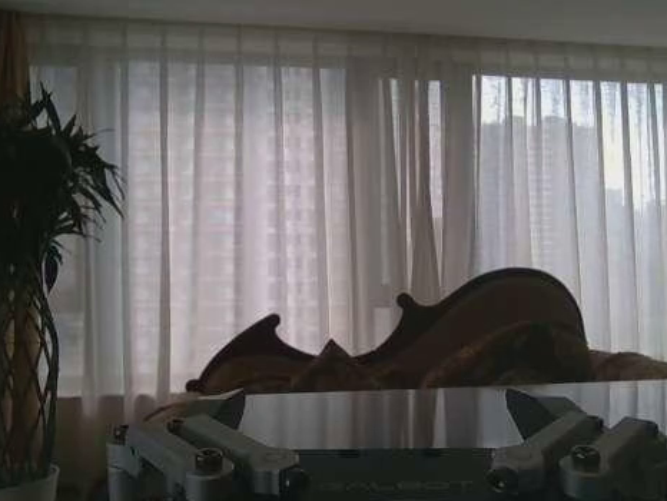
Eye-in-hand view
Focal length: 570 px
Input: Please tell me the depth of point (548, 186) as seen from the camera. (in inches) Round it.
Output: 121 in
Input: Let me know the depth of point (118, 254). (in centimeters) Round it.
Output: 277 cm
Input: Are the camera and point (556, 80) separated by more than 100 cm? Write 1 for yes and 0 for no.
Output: 1
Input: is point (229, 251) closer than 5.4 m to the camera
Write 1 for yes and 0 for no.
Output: 1
